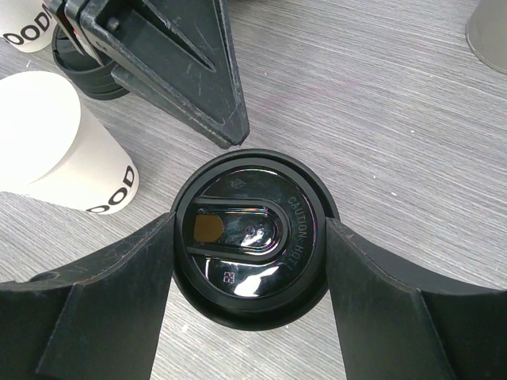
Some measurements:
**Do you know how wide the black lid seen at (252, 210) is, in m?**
About 0.067 m.

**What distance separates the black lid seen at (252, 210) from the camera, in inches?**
About 5.6 in.

